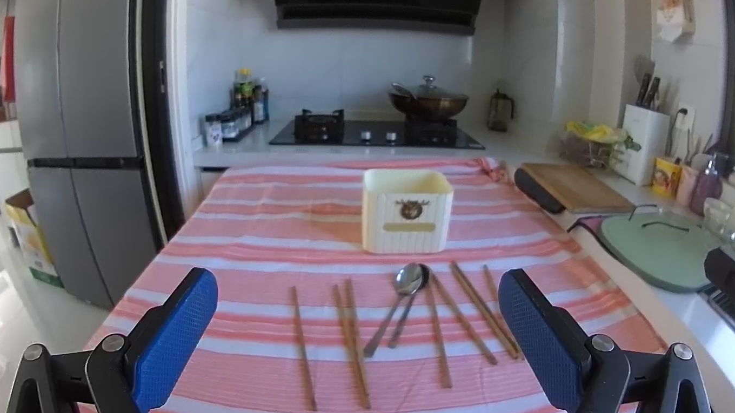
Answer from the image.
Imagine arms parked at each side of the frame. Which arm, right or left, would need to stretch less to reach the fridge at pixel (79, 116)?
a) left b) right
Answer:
a) left
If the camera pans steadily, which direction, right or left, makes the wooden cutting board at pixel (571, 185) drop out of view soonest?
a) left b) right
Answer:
a) left
